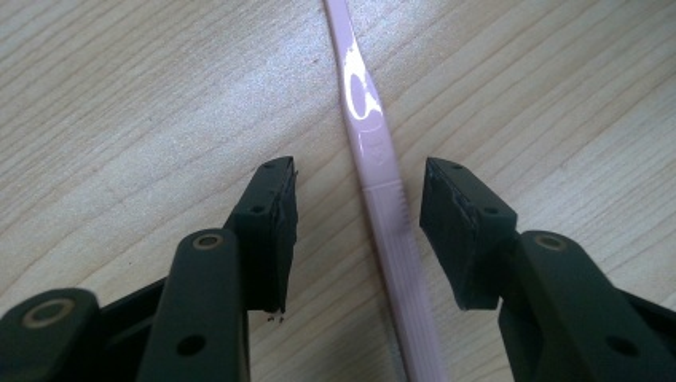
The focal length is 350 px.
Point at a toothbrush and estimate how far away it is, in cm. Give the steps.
Location: (373, 155)
Edges: (364, 195), (403, 186)
Size in pixels = √((403 - 364)² + (195 - 186)²) = 40 px
Actual size ≈ 1.3 cm
Distance = focal length × actual size / size in pixels = 350 × 1.3 / 40 = 11.4 cm
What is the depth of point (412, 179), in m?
0.117
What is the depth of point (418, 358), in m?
0.119
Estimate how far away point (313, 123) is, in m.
0.111
